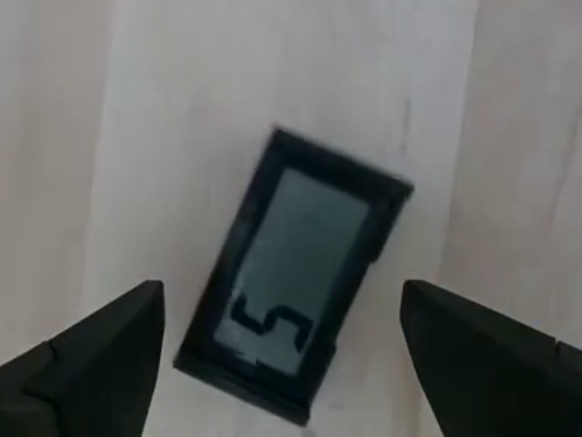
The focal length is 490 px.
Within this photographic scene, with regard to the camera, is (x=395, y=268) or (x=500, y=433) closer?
(x=500, y=433)

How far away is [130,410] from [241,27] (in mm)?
93

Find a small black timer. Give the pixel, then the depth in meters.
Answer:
(292, 274), 0.112 meters

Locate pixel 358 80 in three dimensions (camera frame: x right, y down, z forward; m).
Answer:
(0.016, -0.034, 0.122)

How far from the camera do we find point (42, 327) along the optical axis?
125 millimetres

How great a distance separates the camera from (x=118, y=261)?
0.124 meters

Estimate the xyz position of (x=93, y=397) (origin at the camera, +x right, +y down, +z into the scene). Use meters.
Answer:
(-0.028, 0.025, 0.065)

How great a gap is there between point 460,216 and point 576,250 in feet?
0.092

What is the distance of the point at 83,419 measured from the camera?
0.062m

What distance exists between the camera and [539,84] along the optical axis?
122 mm

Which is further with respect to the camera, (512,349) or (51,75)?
(51,75)

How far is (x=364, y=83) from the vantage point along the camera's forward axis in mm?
122

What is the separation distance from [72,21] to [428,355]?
0.118 metres

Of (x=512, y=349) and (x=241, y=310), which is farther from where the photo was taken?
(x=241, y=310)

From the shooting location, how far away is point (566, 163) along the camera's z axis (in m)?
0.123

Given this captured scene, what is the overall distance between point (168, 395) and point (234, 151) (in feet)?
0.217

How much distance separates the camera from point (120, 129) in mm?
123

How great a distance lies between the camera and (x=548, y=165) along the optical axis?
0.402ft
